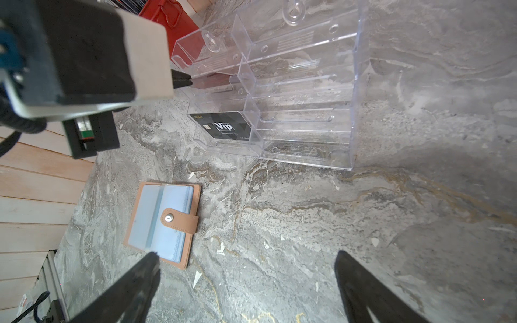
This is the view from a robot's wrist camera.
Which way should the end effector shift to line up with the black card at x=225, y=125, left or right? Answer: left
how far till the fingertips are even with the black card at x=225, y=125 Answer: 0.147 metres
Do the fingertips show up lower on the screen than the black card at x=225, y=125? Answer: yes
